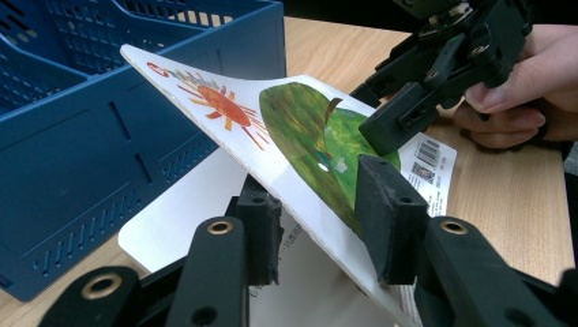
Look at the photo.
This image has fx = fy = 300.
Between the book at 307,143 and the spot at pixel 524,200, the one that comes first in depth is the book at 307,143.
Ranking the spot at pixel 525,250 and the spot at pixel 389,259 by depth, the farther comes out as the spot at pixel 525,250.
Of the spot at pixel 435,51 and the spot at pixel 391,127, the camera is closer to the spot at pixel 391,127.
